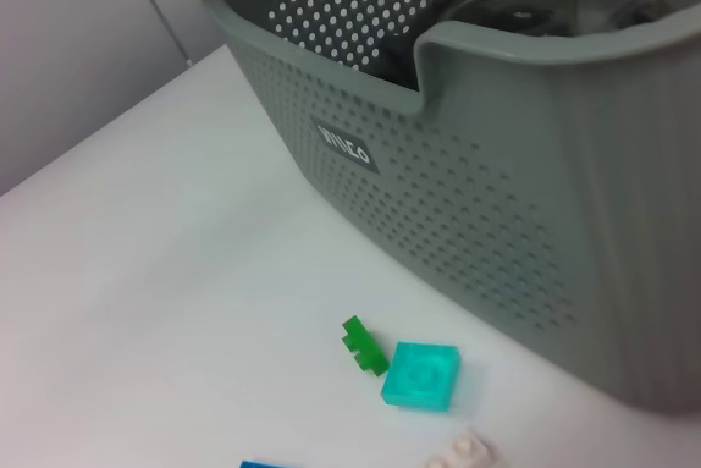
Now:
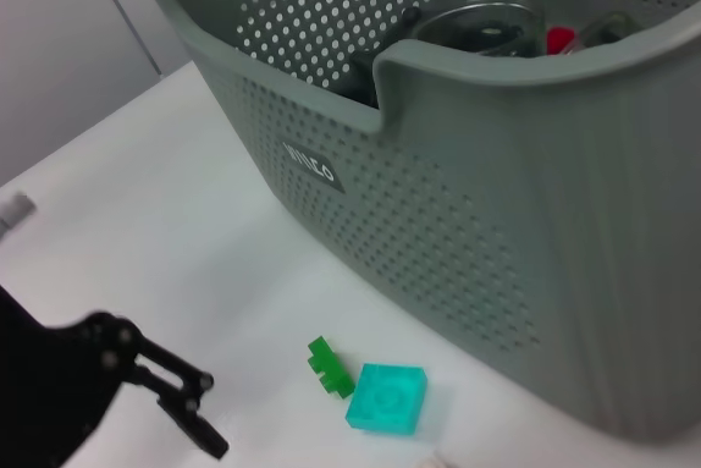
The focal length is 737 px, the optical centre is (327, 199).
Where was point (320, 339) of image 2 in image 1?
[354, 318]
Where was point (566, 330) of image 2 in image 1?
[601, 307]
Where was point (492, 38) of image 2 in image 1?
[524, 21]
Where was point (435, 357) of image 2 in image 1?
[467, 336]
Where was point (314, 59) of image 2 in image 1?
[344, 44]
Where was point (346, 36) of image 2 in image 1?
[375, 20]
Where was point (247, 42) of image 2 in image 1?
[278, 27]
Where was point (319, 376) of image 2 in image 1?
[353, 354]
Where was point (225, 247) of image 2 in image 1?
[257, 230]
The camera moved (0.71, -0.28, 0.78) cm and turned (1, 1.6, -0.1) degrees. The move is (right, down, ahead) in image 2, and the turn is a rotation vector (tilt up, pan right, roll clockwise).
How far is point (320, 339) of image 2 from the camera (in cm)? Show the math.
Same point in image 1: (354, 318)
Lens distortion: small
With the camera's turn undone = (354, 318) rotated by (-1, -1.6, 0.1) degrees = (333, 331)
Parallax in x = 333 - 320 = 13 px
Pixels from centre = 333 - 327 = 6 px
Depth = (focal length * move right - pixels from centre * move ahead) / parallax = (737 * 0.71 - 6 * 0.78) / 13 = (523.27 - 4.68) / 13 = 518.59 / 13 = 39.9 cm
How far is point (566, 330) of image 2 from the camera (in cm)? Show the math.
Same point in image 1: (601, 307)
Lens distortion: small
With the camera's turn undone = (601, 307) rotated by (-1, -1.6, 0.1) degrees = (578, 319)
Parallax in x = 578 - 566 = 12 px
Pixels from centre = 578 - 327 = 251 px
Depth = (focal length * move right - pixels from centre * move ahead) / parallax = (737 * 0.71 - 251 * 0.78) / 12 = (523.27 - 195.78) / 12 = 327.49 / 12 = 27.3 cm
